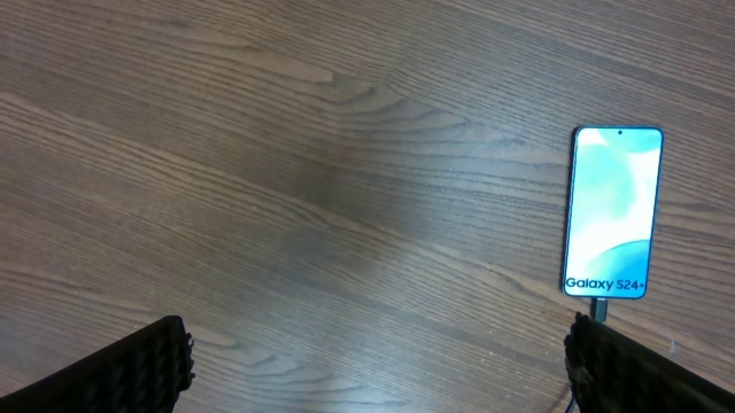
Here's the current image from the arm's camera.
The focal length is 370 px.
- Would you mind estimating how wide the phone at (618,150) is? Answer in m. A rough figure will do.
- 0.08 meters, roughly.
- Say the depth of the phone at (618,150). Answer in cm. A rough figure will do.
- Approximately 33 centimeters.
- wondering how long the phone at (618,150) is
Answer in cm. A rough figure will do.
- Around 16 centimeters long.
